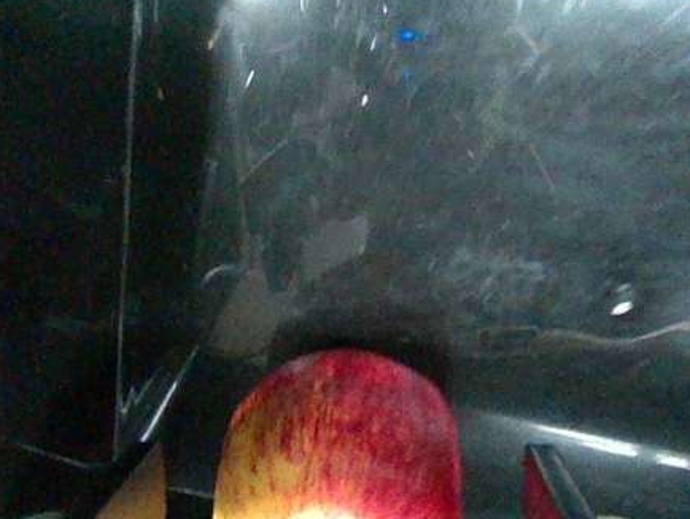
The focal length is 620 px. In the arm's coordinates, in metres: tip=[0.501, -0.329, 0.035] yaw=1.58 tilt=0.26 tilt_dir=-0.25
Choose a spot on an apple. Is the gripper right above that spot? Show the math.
Apple: at (339, 484)
Going straight down, the gripper lands at: (343, 478)
Error right in the picture ≈ 0.003 m
Error up in the picture ≈ 0.017 m
Picture right, in the arm's axes = (cos(yaw), sin(yaw)) = (cos(1.58), sin(1.58)) = (-0.009, 1.000)
Picture up, in the arm's axes = (-sin(yaw), cos(yaw)) = (-1.000, -0.009)
Move = error right × picture right + error up × picture up = 0.003 × (-0.009, 1.000) + 0.017 × (-1.000, -0.009) = (-0.017, 0.003) m
Goal = tip + move = (0.501, -0.329) + (-0.017, 0.003) = (0.484, -0.326) m
Length of the move = √((-0.017)² + 0.003²) = 0.017 m
Lined up (within 0.02 m)? 0.017 < 0.02, so yes
